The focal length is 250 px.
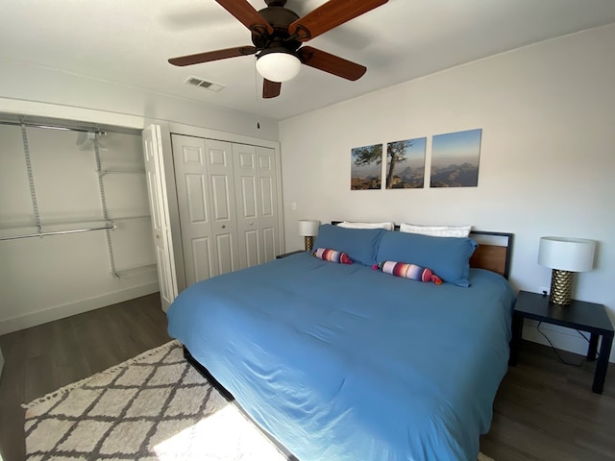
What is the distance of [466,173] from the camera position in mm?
2453

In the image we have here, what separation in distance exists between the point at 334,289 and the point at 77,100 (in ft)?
9.57

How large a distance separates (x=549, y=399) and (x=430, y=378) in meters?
1.41

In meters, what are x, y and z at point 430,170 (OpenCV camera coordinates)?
(1.29, -0.63, 2.65)

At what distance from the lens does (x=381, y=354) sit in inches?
45.5

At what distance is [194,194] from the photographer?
126 inches

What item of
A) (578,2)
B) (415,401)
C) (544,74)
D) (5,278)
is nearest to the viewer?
(415,401)

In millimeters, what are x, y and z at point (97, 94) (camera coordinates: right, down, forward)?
(-2037, -1319, 2463)

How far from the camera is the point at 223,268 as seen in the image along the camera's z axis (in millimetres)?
3600

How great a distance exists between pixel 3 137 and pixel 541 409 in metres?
5.16

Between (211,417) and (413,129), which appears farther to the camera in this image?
(413,129)

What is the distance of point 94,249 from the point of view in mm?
3262

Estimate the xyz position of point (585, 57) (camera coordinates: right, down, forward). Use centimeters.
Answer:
(207, -129, 189)

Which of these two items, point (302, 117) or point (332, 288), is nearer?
point (332, 288)

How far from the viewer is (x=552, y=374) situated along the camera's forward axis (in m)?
1.91

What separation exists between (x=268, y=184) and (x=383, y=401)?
3.50 meters

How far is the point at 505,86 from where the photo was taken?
220 centimetres

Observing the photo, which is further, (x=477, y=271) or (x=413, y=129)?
(x=413, y=129)

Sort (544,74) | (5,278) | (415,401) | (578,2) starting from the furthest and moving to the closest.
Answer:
(5,278)
(544,74)
(578,2)
(415,401)

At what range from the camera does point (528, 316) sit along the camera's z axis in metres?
1.86

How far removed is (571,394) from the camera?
5.62ft

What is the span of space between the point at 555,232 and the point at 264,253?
11.2 feet

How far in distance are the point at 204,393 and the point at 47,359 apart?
160 cm
